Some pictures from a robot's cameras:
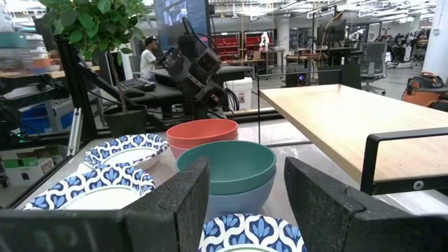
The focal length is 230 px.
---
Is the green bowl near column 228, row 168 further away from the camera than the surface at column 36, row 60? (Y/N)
N.
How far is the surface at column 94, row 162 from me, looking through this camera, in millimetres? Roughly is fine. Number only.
501
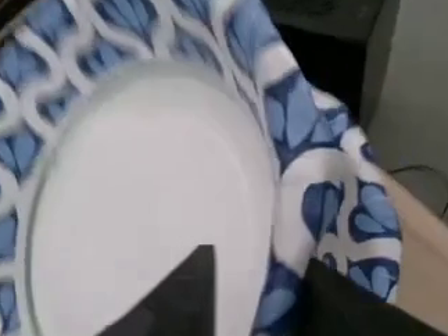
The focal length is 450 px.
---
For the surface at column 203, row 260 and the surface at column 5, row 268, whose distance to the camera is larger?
surface at column 5, row 268
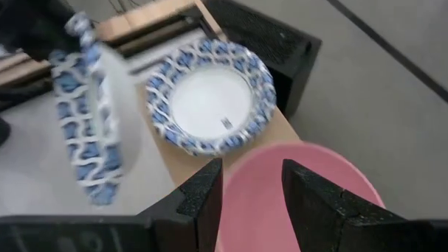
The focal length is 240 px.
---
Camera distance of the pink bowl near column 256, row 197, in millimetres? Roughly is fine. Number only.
251
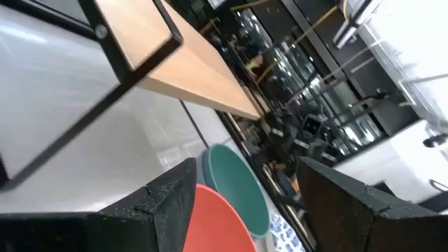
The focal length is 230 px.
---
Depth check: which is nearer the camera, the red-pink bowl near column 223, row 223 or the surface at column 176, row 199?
surface at column 176, row 199
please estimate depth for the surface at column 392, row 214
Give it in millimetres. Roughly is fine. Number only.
55
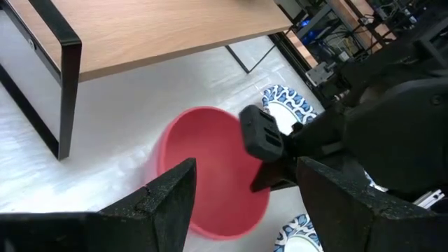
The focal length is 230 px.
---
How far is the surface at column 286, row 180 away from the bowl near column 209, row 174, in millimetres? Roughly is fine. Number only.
102
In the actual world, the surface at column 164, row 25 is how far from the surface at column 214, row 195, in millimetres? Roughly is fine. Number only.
209
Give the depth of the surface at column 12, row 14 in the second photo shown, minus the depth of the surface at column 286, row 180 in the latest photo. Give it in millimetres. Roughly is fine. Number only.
235
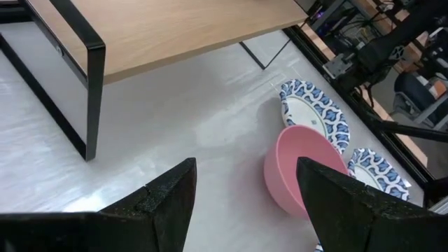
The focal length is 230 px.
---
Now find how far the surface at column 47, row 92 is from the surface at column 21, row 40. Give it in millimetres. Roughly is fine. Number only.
88
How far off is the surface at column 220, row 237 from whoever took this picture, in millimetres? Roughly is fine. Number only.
300
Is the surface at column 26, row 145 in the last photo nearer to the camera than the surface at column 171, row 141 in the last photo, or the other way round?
surface at column 26, row 145 in the last photo
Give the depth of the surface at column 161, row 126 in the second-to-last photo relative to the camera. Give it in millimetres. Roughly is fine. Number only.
350
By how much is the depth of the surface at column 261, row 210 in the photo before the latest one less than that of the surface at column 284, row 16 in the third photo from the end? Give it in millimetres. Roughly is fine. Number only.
2632
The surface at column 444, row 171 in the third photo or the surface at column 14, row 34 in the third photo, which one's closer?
surface at column 14, row 34 in the third photo
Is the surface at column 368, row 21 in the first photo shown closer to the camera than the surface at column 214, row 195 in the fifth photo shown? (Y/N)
N.
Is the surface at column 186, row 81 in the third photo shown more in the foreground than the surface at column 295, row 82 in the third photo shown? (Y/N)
Y.
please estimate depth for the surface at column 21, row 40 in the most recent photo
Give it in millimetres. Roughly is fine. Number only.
300
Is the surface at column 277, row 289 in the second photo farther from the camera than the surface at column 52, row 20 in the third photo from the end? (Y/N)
N.
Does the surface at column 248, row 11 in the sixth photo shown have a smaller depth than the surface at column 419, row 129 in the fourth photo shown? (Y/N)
Y.
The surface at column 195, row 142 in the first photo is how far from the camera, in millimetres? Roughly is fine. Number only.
421
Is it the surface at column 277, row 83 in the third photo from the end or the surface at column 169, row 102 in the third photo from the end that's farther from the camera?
surface at column 277, row 83 in the third photo from the end
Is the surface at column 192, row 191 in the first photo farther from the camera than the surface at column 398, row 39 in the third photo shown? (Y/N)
N.
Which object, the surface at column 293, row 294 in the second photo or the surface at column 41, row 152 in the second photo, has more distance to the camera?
surface at column 41, row 152 in the second photo
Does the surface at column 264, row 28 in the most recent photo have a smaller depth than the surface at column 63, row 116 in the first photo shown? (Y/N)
Y.
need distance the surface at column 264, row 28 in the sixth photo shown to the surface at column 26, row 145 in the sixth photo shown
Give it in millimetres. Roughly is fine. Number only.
326
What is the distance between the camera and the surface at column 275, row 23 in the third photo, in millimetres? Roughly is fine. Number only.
1043
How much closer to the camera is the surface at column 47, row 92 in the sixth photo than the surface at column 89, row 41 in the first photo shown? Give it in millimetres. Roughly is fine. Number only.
218
